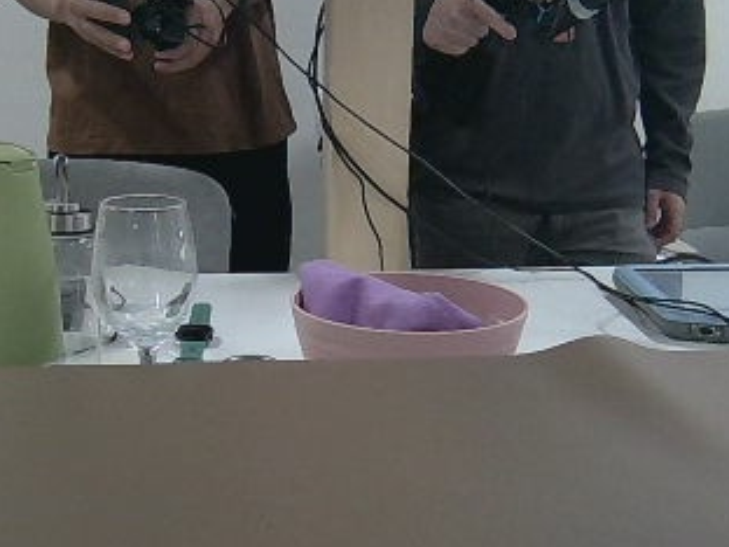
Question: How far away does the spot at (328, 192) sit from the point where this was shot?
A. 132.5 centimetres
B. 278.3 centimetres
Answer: A. 132.5 centimetres

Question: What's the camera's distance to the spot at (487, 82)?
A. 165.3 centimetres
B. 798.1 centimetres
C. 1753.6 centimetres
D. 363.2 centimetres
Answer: A. 165.3 centimetres

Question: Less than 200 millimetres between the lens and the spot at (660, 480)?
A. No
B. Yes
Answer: A. No

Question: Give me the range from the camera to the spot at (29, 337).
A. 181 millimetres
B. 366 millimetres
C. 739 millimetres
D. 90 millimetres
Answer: C. 739 millimetres

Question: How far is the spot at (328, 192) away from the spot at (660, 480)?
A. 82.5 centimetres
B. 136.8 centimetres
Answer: A. 82.5 centimetres

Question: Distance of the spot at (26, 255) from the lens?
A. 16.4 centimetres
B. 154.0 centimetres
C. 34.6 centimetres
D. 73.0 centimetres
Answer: D. 73.0 centimetres

